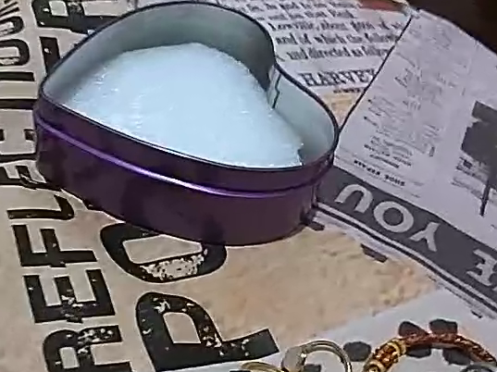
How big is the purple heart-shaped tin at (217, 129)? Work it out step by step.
Real size ≈ 9.7 cm
Opposite edges: (53, 67), (325, 171)
Apparent size = sqrt((325 - 53)^2 + (171 - 67)^2) = 291 px
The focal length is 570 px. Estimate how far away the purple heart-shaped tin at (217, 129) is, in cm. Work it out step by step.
Depth = focal length * real size / apparent size = 570 * 9.7 / 291 = 19.0 cm
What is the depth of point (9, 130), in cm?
20.2
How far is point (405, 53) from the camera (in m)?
0.292
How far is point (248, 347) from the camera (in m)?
0.168
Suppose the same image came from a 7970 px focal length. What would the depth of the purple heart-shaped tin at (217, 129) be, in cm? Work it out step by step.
Depth = focal length * real size / apparent size = 7970 * 9.7 / 291 = 265.7 cm
